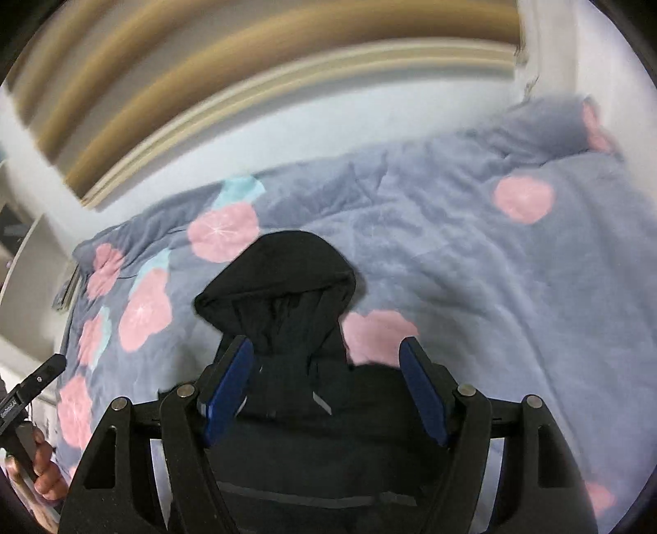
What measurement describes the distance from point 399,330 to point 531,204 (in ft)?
1.078

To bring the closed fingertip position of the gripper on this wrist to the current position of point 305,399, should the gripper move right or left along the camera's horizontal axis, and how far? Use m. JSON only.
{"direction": "left", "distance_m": 0.033}

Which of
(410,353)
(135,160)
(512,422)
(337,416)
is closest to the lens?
(512,422)

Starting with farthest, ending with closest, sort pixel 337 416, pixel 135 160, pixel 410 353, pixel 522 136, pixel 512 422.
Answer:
pixel 135 160
pixel 522 136
pixel 337 416
pixel 410 353
pixel 512 422

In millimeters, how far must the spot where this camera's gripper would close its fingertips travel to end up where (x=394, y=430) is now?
238

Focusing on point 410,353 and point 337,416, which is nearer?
point 410,353

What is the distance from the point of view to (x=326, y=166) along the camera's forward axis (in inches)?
21.26

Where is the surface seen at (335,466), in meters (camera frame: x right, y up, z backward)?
(0.009, -0.252, -0.256)

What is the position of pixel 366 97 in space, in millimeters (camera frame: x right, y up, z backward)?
(84, 384, -459)

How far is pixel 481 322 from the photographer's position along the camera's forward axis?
31.7 cm

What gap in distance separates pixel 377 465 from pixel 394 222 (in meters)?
0.393

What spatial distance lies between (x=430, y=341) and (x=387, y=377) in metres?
0.080

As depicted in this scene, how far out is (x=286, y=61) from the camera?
1.173 ft

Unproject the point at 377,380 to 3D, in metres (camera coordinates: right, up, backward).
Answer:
(0.068, -0.150, -0.324)

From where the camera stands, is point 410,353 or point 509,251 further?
point 509,251

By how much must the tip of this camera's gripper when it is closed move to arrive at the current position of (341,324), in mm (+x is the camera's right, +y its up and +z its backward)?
(20, -44, -258)

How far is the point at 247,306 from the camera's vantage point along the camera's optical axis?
1.246ft

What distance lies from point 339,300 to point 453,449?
29.0cm

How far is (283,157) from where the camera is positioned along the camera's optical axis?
583 millimetres

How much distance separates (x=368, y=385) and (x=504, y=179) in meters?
0.446

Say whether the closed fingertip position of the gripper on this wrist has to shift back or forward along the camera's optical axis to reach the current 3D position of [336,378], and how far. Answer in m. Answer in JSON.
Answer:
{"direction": "forward", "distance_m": 0.202}

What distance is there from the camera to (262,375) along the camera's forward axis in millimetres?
355

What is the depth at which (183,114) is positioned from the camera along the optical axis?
408mm

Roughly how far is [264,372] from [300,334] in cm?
8.4

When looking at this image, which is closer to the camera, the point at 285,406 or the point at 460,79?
the point at 285,406

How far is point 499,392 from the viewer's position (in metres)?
0.260

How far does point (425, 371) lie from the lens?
3.33 inches
